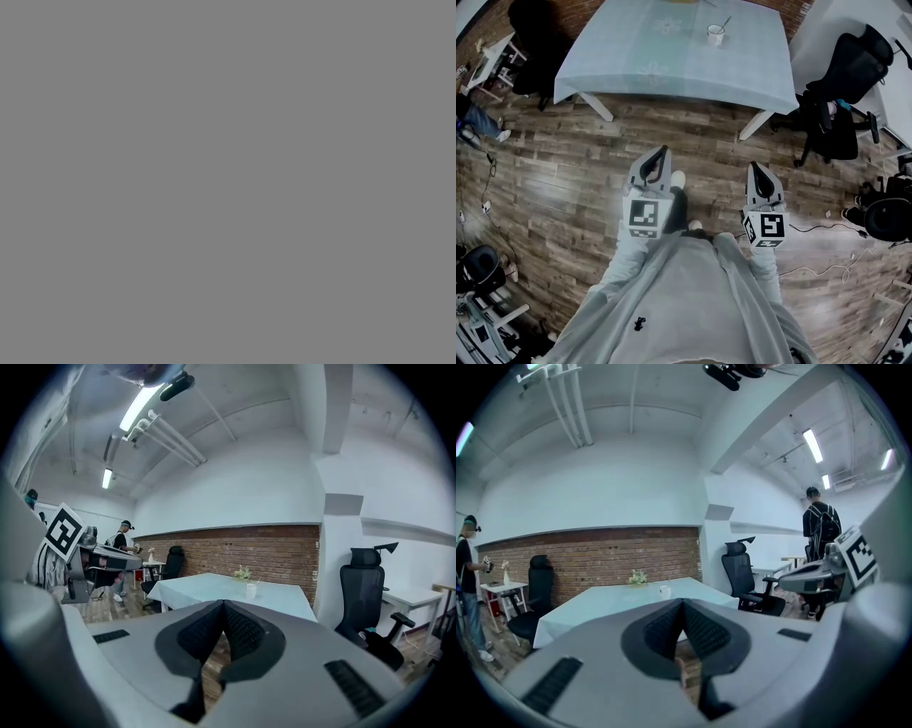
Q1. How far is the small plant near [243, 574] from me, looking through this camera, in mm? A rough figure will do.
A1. 1163 mm.

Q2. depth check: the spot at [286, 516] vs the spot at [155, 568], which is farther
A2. The spot at [155, 568].

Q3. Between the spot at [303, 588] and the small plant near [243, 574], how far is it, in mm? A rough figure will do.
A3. 673 mm.

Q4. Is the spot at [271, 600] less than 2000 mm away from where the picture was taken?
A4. Yes.

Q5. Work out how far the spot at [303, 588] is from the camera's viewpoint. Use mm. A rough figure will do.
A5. 972 mm.

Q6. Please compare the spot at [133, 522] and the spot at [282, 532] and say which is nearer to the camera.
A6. The spot at [282, 532].

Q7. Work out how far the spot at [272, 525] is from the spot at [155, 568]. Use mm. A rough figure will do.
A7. 2423 mm.

